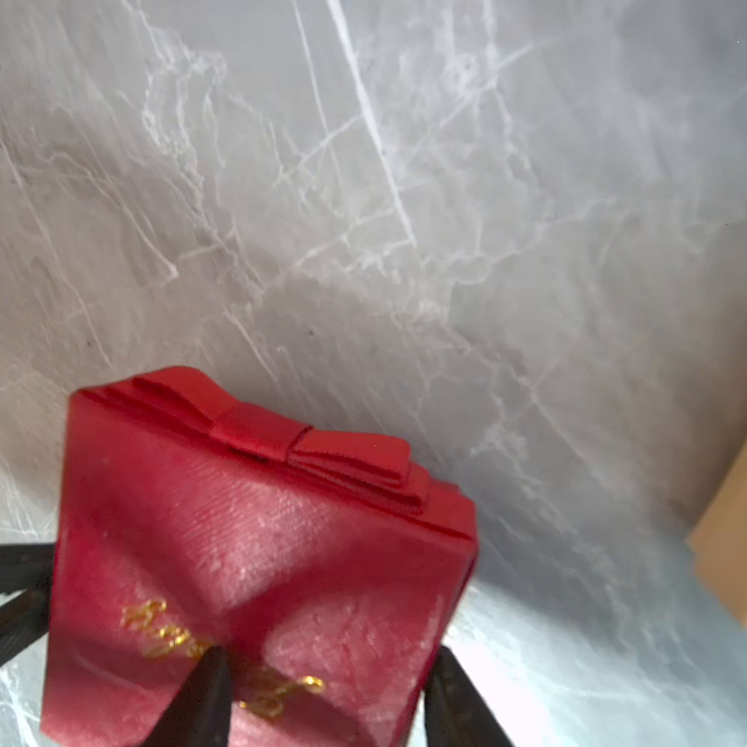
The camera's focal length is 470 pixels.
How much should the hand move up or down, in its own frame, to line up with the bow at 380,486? up by 3.9 centimeters
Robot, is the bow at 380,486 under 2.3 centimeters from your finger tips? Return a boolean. false
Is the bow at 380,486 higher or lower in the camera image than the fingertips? higher
